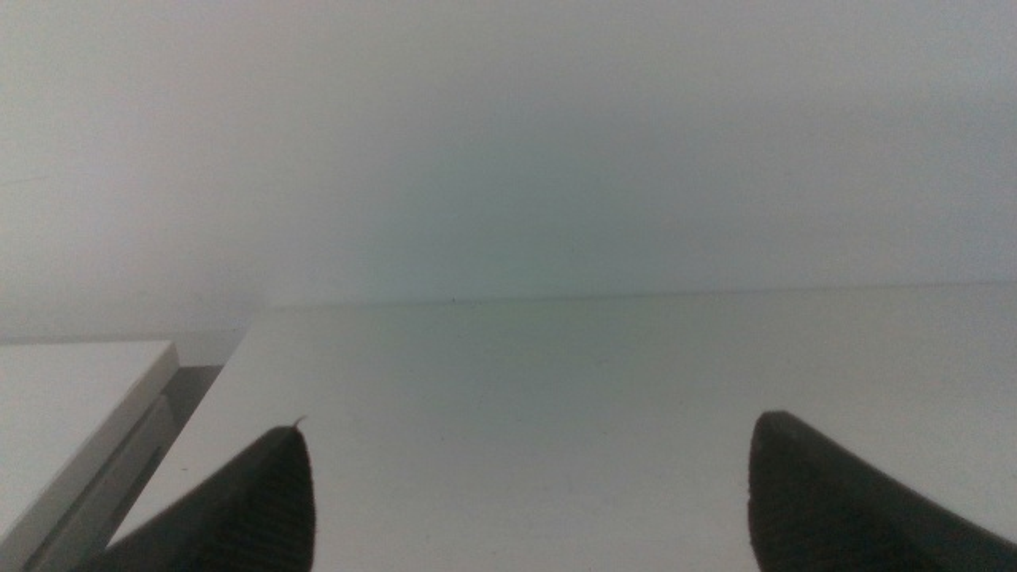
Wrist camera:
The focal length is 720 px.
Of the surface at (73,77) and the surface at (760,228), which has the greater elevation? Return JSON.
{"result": "surface at (73,77)"}
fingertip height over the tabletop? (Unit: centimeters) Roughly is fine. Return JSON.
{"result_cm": 20}
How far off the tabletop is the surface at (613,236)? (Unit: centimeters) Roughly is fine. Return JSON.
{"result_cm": 6}
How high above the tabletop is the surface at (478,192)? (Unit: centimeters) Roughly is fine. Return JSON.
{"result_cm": 10}
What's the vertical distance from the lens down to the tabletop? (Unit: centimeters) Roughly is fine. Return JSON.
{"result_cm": 28}
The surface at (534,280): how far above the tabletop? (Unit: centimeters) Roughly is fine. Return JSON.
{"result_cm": 2}
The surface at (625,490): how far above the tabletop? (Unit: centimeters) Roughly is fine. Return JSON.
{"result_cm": 0}
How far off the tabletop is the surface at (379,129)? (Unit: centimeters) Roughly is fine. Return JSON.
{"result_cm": 16}
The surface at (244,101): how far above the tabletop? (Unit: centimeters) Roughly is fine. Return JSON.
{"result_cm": 19}
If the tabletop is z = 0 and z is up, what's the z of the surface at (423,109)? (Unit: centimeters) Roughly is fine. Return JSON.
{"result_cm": 18}
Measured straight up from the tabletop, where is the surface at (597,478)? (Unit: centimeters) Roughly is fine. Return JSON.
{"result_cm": 0}
